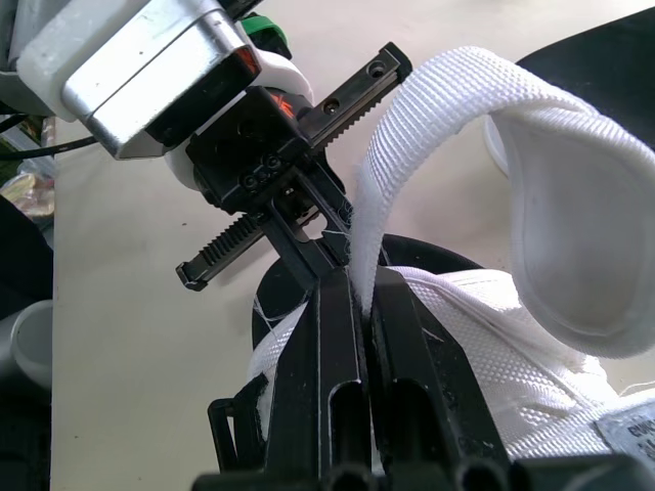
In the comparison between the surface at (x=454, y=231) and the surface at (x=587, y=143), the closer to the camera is the surface at (x=587, y=143).
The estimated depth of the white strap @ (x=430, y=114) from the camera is six centimetres.
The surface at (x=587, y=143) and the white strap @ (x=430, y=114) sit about three centimetres from each other.
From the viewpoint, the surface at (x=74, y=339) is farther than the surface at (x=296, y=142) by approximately eight centimetres.
